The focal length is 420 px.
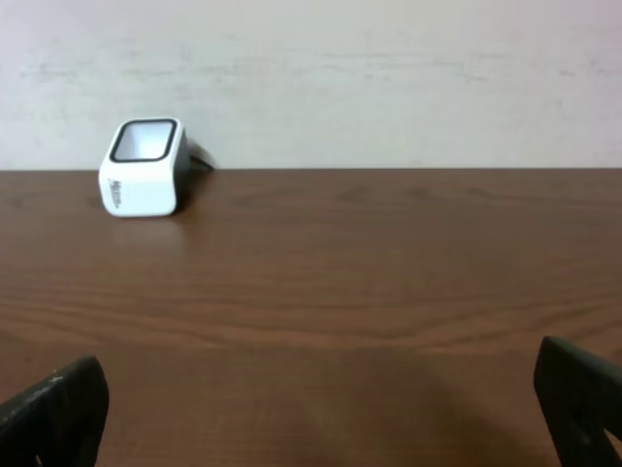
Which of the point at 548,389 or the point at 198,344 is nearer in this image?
the point at 548,389

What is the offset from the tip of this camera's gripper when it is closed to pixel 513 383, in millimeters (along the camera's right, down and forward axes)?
(140, 68, 193)

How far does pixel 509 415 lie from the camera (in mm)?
267

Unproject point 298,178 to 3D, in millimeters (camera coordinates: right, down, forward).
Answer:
(-17, -77, 588)

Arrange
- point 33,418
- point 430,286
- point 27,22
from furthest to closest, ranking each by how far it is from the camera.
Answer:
1. point 27,22
2. point 430,286
3. point 33,418

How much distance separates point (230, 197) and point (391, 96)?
0.250 meters

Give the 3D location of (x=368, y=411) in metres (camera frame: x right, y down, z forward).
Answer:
(0.038, 0.116, 0.274)

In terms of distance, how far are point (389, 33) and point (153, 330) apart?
0.429m

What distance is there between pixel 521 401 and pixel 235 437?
187 mm

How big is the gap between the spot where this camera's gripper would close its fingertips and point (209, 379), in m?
0.228

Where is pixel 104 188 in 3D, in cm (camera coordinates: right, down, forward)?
(-23.9, -5.2, 48.3)

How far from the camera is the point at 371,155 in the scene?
597mm

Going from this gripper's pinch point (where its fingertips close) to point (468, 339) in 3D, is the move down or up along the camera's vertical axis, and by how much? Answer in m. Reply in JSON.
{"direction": "down", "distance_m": 0.047}

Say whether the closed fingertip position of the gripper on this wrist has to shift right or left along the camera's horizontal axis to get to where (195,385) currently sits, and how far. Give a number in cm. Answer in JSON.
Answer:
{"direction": "left", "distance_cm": 8.1}

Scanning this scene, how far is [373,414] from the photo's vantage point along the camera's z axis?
0.893 ft

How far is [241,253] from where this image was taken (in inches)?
17.09

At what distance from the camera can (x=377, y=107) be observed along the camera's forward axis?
22.09 inches

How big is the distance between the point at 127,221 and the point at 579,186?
1.870 feet

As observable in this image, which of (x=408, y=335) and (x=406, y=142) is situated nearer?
(x=408, y=335)

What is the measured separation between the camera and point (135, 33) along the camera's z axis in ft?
1.749

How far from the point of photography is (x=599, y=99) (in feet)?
1.760

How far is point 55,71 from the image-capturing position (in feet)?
1.854

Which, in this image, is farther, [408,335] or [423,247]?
[423,247]

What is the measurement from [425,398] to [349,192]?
31.0cm

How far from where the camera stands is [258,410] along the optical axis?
10.90 inches

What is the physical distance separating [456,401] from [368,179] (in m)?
0.351

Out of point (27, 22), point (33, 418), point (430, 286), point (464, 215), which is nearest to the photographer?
point (33, 418)
